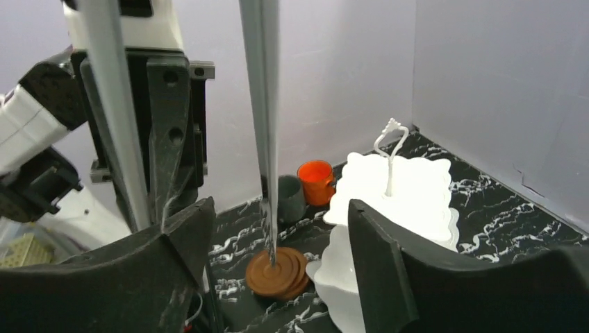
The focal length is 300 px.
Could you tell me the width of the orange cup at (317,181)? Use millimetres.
That'd be about 80 millimetres.
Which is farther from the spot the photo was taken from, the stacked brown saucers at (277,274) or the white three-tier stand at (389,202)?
That's the stacked brown saucers.
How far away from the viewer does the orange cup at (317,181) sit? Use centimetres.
It's 72.2 centimetres away.
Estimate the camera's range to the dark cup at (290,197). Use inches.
27.6 inches, roughly.
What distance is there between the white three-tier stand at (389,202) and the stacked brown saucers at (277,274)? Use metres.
Estimated: 0.309 metres.
